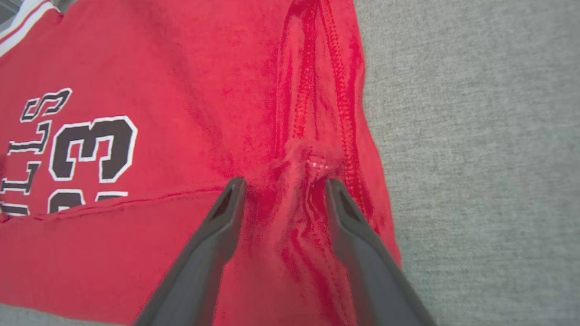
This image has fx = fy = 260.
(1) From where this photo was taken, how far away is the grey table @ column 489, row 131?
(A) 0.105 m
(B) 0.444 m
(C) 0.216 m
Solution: A
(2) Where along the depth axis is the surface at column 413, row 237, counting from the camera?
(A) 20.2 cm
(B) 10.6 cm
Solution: B
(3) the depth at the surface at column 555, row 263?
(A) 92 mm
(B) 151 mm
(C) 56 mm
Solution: A
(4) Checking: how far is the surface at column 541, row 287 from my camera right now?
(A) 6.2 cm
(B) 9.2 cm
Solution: B
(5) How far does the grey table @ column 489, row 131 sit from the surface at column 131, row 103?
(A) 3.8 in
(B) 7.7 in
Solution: B
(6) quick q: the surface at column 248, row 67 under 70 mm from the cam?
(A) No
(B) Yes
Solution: A
